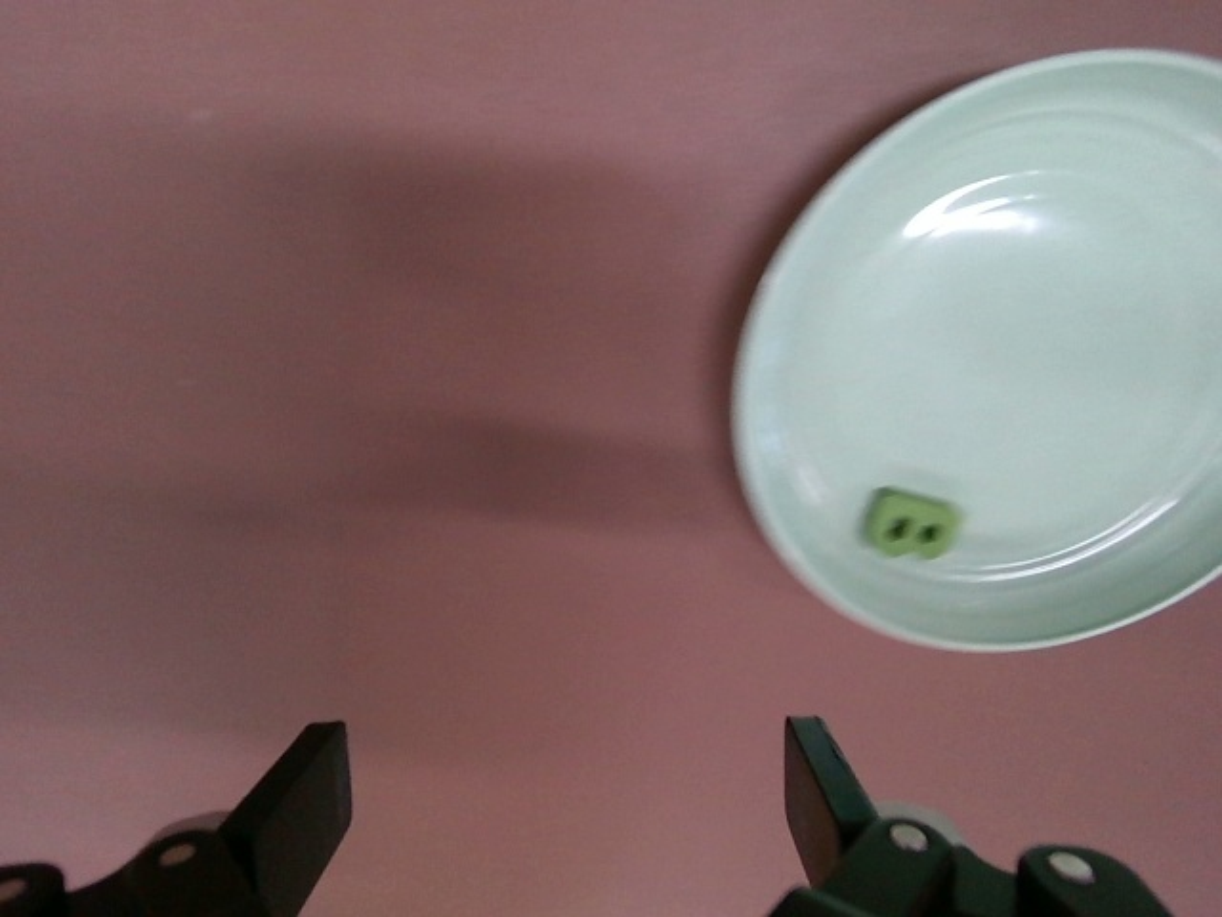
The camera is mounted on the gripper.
<question>Please report the distance between the lens and the mint green plate. No need to be exact.</question>
<answer>24 cm</answer>
<question>How much is the width of the green letter? No need to be exact.</question>
<answer>2 cm</answer>
<question>How long is the green letter, measured along its longest visible side? No need to be exact.</question>
<answer>3 cm</answer>
<question>Camera distance of the green letter? No need to be exact.</question>
<answer>27 cm</answer>
